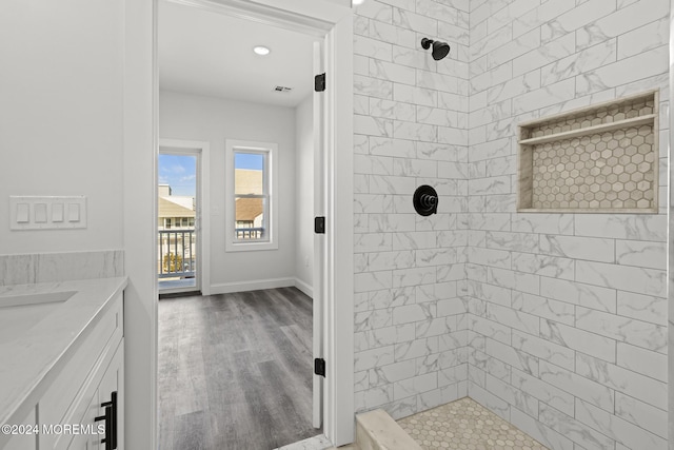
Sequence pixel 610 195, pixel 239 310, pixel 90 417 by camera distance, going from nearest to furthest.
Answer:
1. pixel 90 417
2. pixel 610 195
3. pixel 239 310

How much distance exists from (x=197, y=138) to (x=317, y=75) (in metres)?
3.47

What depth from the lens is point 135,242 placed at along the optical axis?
1.37 metres

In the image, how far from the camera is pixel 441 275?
80.0 inches

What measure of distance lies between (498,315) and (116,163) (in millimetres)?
2093

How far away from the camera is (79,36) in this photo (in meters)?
1.30

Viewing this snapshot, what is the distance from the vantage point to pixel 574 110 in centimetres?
152

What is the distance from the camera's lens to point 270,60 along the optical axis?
3623mm

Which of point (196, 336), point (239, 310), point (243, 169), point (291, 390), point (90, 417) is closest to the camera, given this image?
point (90, 417)

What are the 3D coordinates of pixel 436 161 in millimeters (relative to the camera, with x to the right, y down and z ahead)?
(607, -385, 1996)

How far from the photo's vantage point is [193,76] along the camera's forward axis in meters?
4.05

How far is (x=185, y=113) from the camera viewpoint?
4.64 metres

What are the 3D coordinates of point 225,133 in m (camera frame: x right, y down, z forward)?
(-1.65, -1.36, 4.87)

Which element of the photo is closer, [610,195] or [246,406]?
[610,195]

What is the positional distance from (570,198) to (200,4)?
6.52 ft

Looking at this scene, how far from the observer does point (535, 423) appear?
1694mm

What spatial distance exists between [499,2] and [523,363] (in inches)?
80.2

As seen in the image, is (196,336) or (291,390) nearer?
(291,390)

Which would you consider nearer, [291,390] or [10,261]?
[10,261]

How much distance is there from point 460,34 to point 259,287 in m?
4.24

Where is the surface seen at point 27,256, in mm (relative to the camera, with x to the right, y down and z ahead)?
(-1154, 118, 1223)

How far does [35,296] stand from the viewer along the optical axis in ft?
3.56

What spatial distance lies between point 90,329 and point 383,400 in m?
1.52
